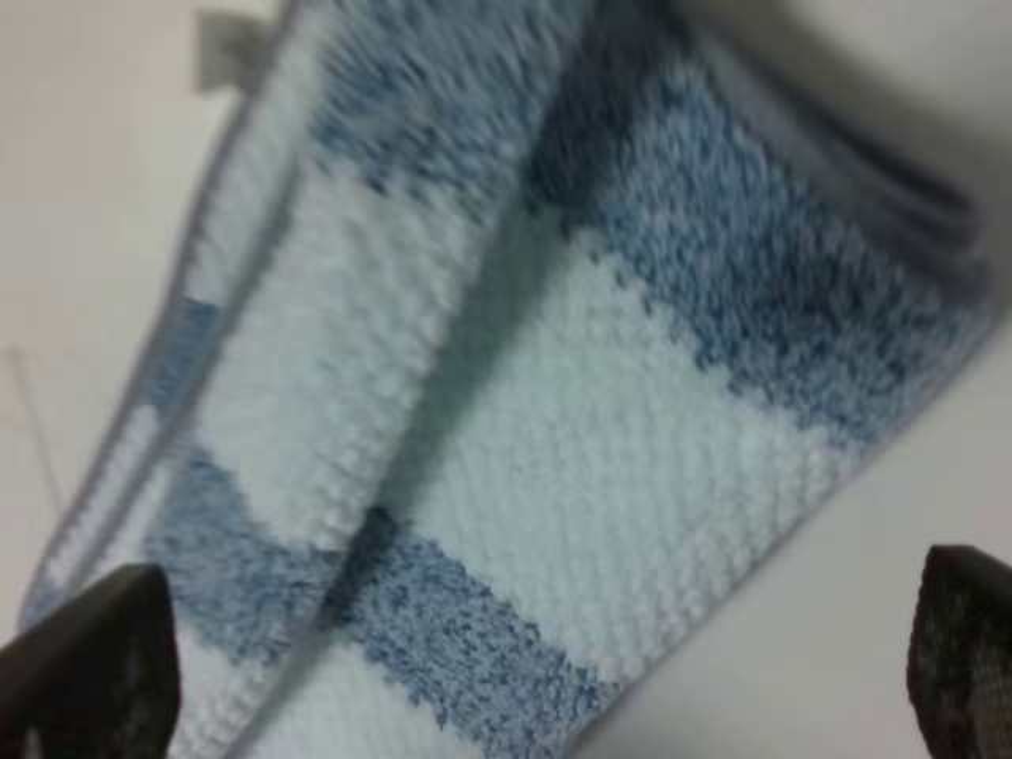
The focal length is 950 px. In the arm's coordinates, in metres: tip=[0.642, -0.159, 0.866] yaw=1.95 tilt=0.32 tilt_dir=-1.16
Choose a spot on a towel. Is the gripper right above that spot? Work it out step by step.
Towel: at (549, 307)
Spot straight below the gripper: (666, 359)
Offset right in the image ≈ -0.027 m
Offset up in the image ≈ 0.009 m
Image right, in the arm's axes = (cos(yaw), sin(yaw)) = (cos(1.95), sin(1.95)) = (-0.370, 0.929)
Image up, in the arm's axes = (-sin(yaw), cos(yaw)) = (-0.929, -0.370)
Move = offset right × image right + offset up × image up = -0.027 × (-0.370, 0.929) + 0.009 × (-0.929, -0.370) = (0.002, -0.028) m
New position = tip + move = (0.642, -0.159) + (0.002, -0.028) = (0.644, -0.187) m
Length of the move = √(0.002² + (-0.028)²) = 0.028 m
Lined up (within 0.02 m)? 0.028 ≥ 0.02, so no
